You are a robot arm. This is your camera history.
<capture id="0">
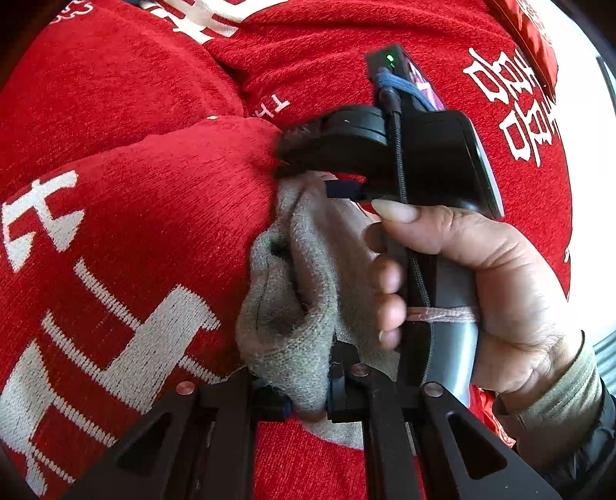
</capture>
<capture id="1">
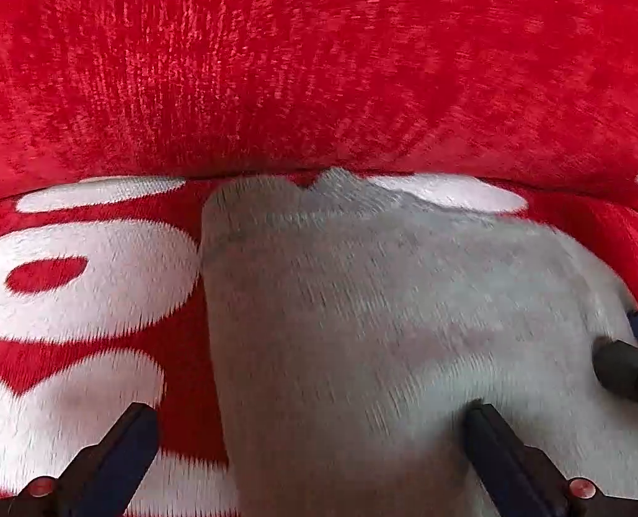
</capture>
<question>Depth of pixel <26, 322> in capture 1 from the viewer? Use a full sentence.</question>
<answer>Pixel <26, 322> in capture 1 lies at roughly 4.7 inches from the camera.</answer>
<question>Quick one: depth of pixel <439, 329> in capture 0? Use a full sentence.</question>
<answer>The camera sees pixel <439, 329> in capture 0 at a depth of 3.4 inches.</answer>
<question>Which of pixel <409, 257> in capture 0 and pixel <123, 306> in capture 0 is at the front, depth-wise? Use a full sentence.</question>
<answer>Between pixel <409, 257> in capture 0 and pixel <123, 306> in capture 0, the one closer to the camera is pixel <123, 306> in capture 0.</answer>
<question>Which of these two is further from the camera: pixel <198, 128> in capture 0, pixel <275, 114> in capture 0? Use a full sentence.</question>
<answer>Between pixel <198, 128> in capture 0 and pixel <275, 114> in capture 0, the object deeper in the scene is pixel <275, 114> in capture 0.</answer>
